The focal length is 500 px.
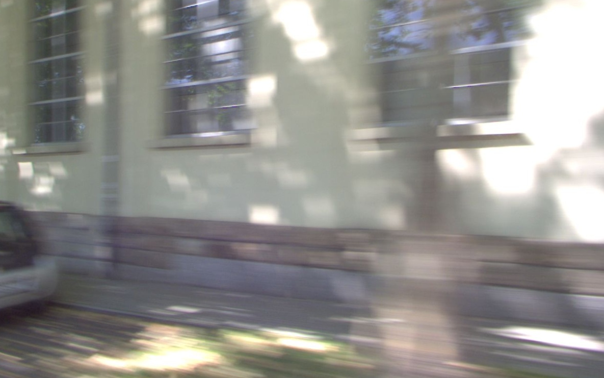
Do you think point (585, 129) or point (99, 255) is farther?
point (99, 255)

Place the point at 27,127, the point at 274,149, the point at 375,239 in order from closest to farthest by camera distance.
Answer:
1. the point at 375,239
2. the point at 274,149
3. the point at 27,127

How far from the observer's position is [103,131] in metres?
8.48

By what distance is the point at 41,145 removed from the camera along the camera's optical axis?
922 centimetres

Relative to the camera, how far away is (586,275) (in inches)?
214

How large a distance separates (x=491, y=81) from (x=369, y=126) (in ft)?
5.06

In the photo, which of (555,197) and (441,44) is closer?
(441,44)

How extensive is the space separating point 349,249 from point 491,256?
1.64 metres

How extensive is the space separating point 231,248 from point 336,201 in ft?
5.65

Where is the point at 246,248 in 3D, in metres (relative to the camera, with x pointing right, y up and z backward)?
(-0.80, -0.82, -7.15)

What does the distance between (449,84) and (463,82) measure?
8 centimetres

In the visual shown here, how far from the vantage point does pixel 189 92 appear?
8.45 m

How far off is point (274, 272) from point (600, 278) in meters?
3.72

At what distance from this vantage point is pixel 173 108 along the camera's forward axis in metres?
8.57

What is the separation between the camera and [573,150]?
18.4 feet

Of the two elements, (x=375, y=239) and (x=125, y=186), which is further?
(x=125, y=186)

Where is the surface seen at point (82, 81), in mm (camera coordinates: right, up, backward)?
(-4243, 2001, -9327)

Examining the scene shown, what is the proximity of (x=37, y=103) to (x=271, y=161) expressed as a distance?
18.6ft

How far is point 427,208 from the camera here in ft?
10.1

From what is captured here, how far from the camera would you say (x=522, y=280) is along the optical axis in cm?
568

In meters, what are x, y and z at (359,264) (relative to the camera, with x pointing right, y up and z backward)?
(0.71, -0.92, -6.44)

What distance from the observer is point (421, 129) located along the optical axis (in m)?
3.13

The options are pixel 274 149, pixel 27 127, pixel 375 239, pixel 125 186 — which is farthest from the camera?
pixel 27 127
